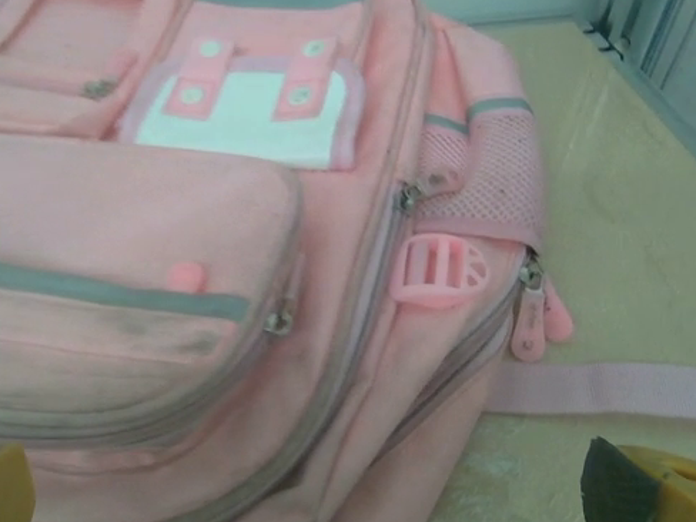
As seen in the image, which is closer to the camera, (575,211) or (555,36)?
(575,211)

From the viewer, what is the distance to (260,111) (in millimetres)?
276

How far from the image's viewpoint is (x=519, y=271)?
0.25 m

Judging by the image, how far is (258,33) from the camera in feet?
1.02

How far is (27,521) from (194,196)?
0.517ft

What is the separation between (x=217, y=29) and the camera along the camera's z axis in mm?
317

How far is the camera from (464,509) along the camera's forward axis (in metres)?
0.21

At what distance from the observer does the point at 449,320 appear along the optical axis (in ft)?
0.73

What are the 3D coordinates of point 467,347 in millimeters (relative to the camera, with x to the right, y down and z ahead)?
(47, 35, 228)

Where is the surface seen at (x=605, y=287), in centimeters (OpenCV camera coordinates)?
(12.4, 1.3, 27.9)

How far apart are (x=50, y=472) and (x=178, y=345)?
0.05 m

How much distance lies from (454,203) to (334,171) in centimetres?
5.7

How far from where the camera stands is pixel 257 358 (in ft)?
0.60

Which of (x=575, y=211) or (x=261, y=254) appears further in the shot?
(x=575, y=211)

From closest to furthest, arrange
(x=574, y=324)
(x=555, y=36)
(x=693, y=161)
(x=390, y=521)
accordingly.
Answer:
(x=390, y=521), (x=574, y=324), (x=693, y=161), (x=555, y=36)

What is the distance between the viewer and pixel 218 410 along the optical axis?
175mm

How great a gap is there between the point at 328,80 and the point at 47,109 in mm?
143

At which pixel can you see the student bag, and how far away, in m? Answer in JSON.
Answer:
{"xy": [180, 257], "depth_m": 0.205}
